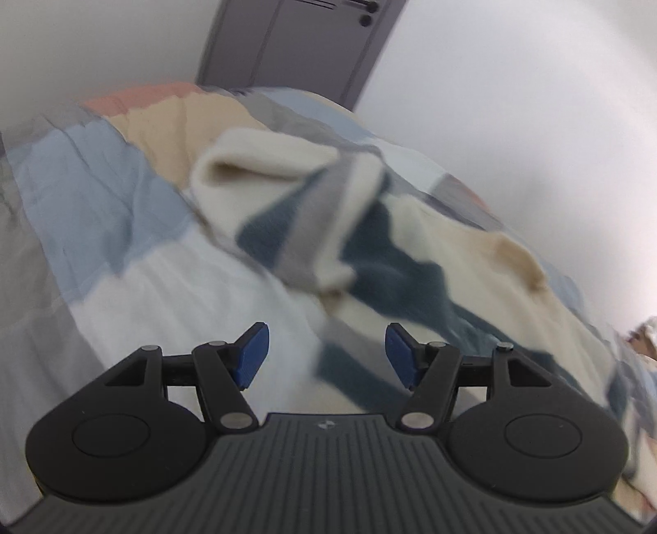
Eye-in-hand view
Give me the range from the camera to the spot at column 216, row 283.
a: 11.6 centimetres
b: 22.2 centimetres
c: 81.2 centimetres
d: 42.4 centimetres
b
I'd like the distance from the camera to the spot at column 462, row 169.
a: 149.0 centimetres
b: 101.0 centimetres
b
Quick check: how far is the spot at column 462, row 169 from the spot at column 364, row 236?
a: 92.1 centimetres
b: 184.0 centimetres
a
